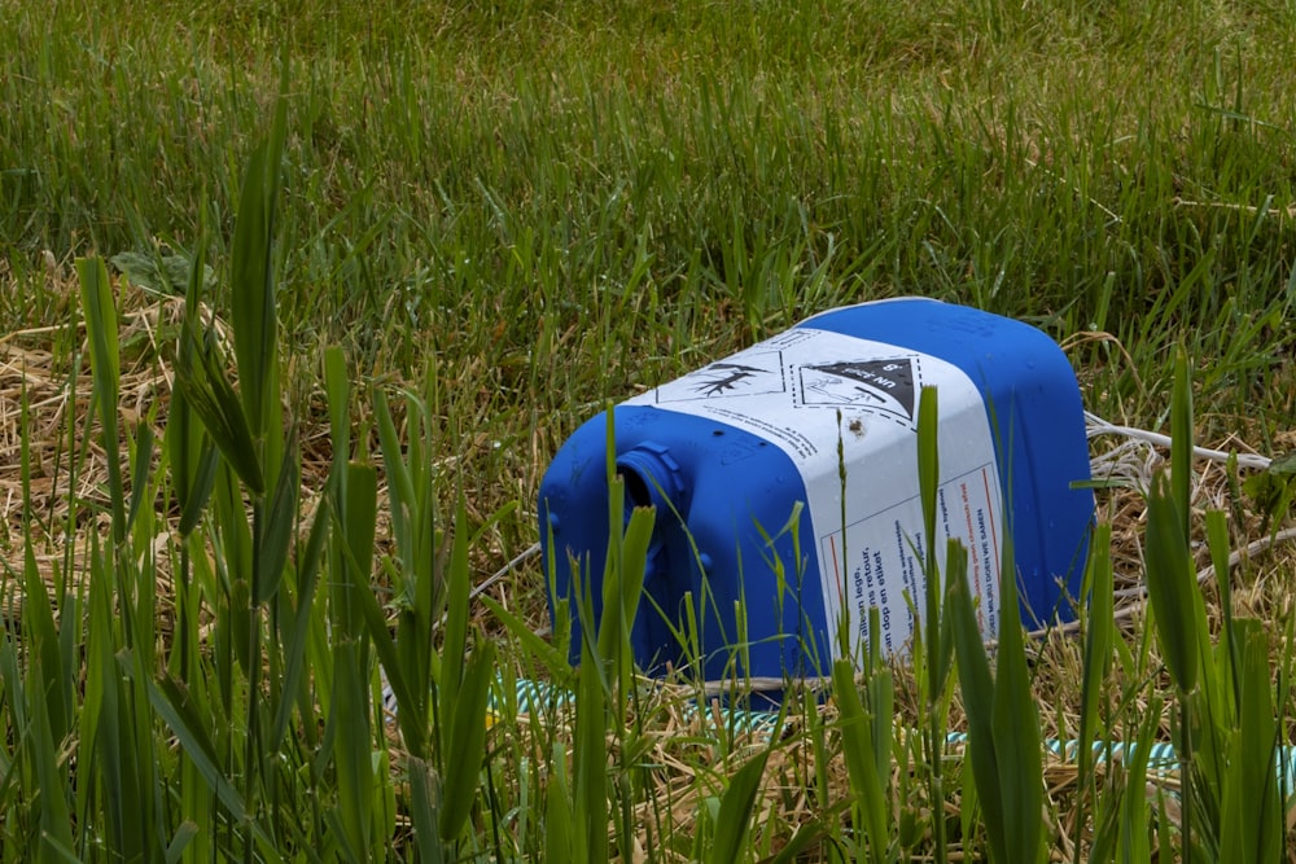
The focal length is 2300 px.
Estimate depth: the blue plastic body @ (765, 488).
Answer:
144.2cm
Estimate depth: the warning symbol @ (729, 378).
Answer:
157.3cm
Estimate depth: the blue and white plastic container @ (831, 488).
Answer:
148.0cm
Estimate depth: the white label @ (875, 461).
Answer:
149.6cm
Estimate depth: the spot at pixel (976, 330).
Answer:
162.3cm
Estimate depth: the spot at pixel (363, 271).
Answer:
203.2cm
